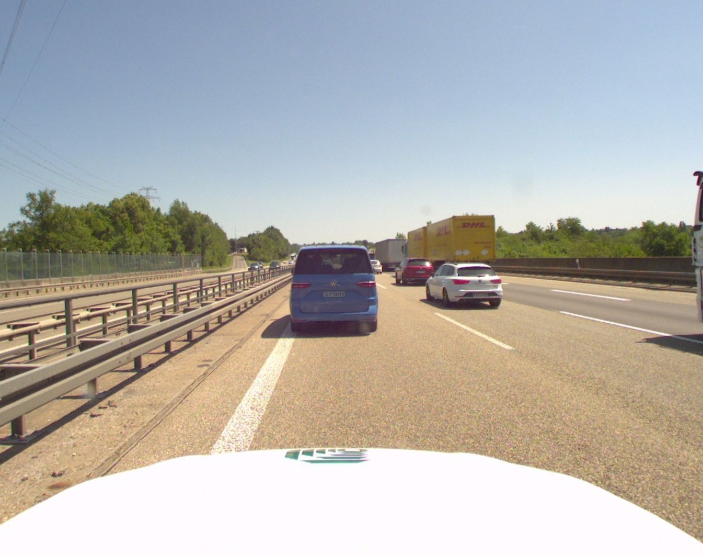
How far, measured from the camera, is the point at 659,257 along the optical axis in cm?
2628

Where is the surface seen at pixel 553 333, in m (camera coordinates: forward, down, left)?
(10.60, 1.10, -4.05)

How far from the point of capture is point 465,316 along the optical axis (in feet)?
45.2

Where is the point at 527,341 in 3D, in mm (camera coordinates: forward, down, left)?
(9565, 1136, -3176)

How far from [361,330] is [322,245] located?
2015 mm

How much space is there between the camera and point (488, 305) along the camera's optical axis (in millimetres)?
16861

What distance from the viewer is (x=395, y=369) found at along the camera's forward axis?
23.6ft

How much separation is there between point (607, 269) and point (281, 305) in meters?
20.0

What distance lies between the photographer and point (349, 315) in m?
10.4

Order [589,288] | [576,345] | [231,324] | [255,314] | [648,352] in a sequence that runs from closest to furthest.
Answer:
1. [648,352]
2. [576,345]
3. [231,324]
4. [255,314]
5. [589,288]

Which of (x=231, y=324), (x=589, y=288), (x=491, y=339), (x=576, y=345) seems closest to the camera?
(x=576, y=345)

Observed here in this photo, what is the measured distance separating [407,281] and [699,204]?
63.8 feet

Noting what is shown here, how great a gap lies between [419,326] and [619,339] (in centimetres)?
391

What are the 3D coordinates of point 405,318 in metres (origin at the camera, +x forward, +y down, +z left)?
(13.24, 1.02, -1.35)

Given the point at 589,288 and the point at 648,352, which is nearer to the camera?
the point at 648,352

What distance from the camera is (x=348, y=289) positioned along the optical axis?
1048 centimetres

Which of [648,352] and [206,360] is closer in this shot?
[206,360]

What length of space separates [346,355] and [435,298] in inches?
481

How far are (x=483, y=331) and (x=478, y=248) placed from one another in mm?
20483

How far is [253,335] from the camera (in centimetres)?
1049

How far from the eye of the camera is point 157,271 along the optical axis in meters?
70.6

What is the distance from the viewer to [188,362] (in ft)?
23.6

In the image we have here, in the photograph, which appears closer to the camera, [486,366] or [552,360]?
[486,366]
